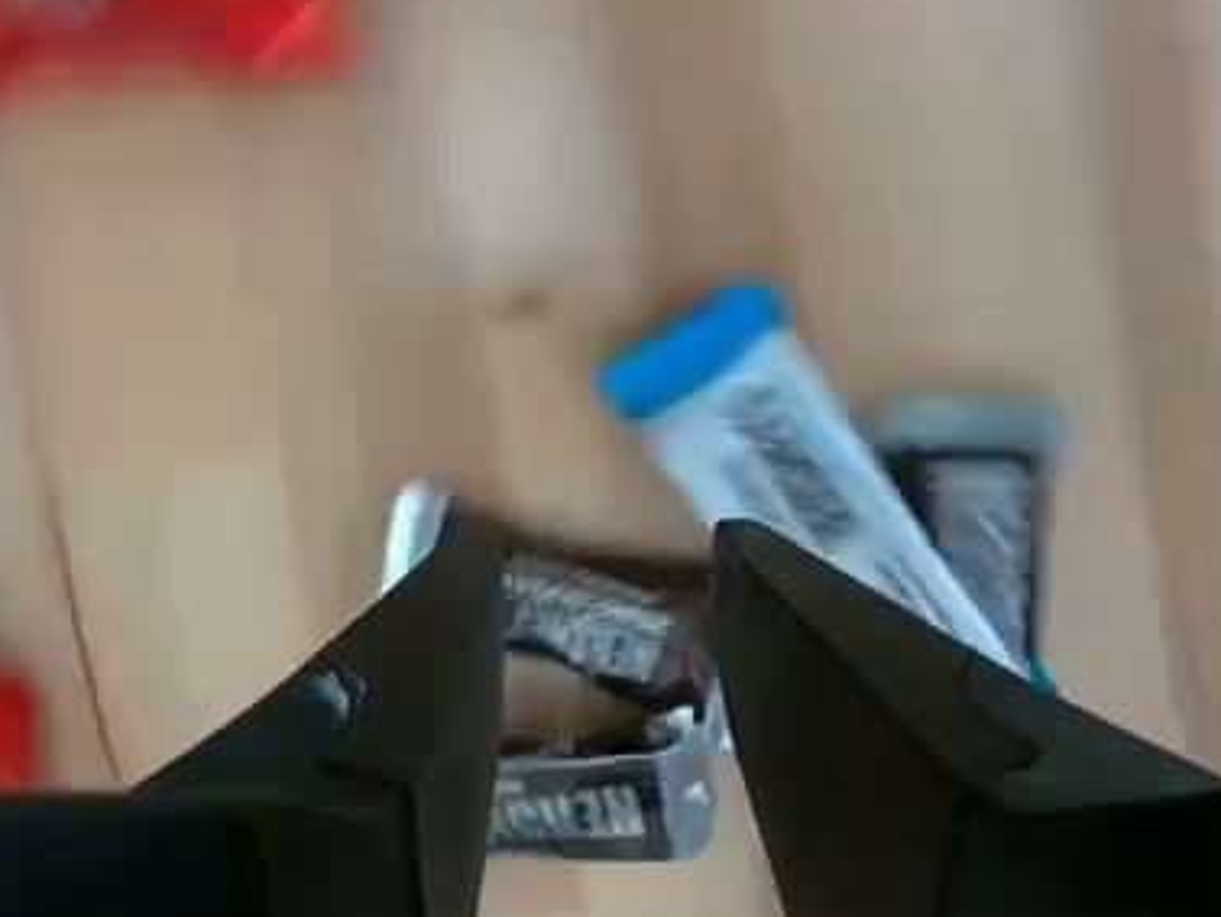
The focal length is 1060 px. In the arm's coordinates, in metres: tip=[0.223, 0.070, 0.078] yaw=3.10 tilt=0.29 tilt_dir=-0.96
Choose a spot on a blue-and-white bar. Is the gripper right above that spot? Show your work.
Blue-and-white bar: at (798, 471)
Where the gripper would land: (670, 452)
Offset right in the picture ≈ 0.022 m
Offset up in the picture ≈ -0.003 m
Picture right, in the arm's axes = (cos(yaw), sin(yaw)) = (cos(3.10), sin(3.10)) = (-0.999, 0.042)
Picture up, in the arm's axes = (-sin(yaw), cos(yaw)) = (-0.042, -0.999)
Move = offset right · picture right + offset up · picture up = 0.022 · (-0.999, 0.042) + (-0.003) · (-0.042, -0.999) = (-0.022, 0.004) m
New position = tip + move = (0.223, 0.070) + (-0.022, 0.004) = (0.201, 0.074) m
Length of the move = √((-0.022)² + 0.004²) = 0.022 m
Lined up (within 0.02 m)? 0.022 ≥ 0.02, so no
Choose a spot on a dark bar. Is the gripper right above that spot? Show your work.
Dark bar: at (587, 626)
Where the gripper would land: (670, 452)
Offset right in the picture ≈ -0.015 m
Offset up in the picture ≈ -0.034 m
Picture right, in the arm's axes = (cos(yaw), sin(yaw)) = (cos(3.10), sin(3.10)) = (-0.999, 0.042)
Picture up, in the arm's axes = (-sin(yaw), cos(yaw)) = (-0.042, -0.999)
Move = offset right · picture right + offset up · picture up = -0.015 · (-0.999, 0.042) + (-0.034) · (-0.042, -0.999) = (0.016, 0.033) m
New position = tip + move = (0.223, 0.070) + (0.016, 0.033) = (0.239, 0.103) m
Length of the move = √(0.016² + 0.033²) = 0.037 m
Lined up (within 0.02 m)? 0.037 ≥ 0.02, so no
